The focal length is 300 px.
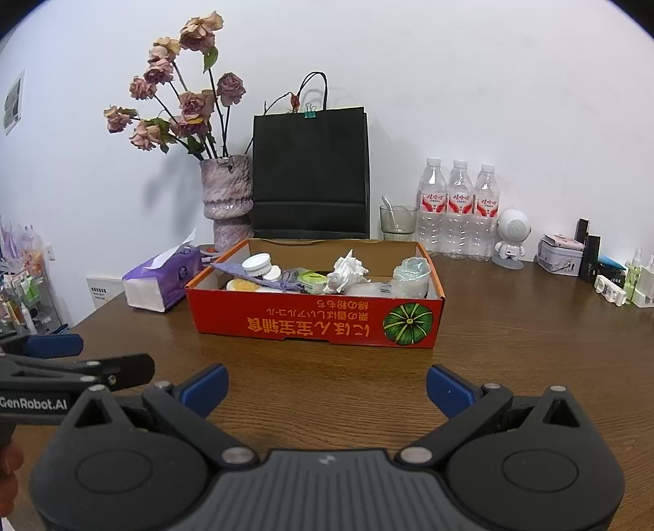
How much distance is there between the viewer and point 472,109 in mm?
550

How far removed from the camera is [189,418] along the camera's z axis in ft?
0.223

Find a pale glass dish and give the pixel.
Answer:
[410, 272]

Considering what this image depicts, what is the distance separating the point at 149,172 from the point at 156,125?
35.0cm

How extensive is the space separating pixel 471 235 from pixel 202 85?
813 millimetres

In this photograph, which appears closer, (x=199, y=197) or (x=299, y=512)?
(x=299, y=512)

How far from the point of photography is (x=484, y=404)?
0.245 ft

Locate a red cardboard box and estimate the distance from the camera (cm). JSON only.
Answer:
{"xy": [314, 323], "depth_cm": 37.1}

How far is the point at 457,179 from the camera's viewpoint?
607 millimetres

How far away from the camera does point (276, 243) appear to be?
0.576 m

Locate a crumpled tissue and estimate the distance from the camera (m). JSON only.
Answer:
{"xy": [346, 272], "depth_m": 0.404}

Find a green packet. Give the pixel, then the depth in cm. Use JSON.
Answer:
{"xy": [312, 280], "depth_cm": 46.7}

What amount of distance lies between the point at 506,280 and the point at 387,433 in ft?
1.506

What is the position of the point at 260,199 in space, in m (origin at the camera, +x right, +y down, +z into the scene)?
(-0.149, -0.215, 0.651)

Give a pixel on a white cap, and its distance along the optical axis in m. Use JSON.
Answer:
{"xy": [256, 262], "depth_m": 0.414}

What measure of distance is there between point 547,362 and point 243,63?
91.1 centimetres

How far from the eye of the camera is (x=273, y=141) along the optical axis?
1.954 ft

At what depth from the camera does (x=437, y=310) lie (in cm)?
33.9

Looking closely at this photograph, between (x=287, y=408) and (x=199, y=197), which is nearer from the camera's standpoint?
(x=287, y=408)

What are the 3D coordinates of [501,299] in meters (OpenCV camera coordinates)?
(0.312, 0.007, 0.482)

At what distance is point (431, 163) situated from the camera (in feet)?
1.977

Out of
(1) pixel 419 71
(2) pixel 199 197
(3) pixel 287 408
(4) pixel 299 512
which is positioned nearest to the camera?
(4) pixel 299 512
